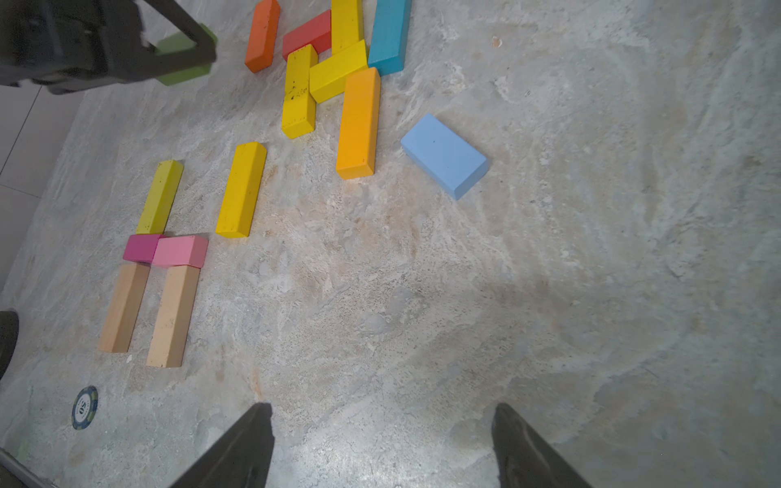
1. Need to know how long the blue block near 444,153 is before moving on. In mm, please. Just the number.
62
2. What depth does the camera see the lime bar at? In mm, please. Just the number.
323
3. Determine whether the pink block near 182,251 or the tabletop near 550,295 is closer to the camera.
tabletop
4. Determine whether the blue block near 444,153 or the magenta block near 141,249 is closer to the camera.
blue block
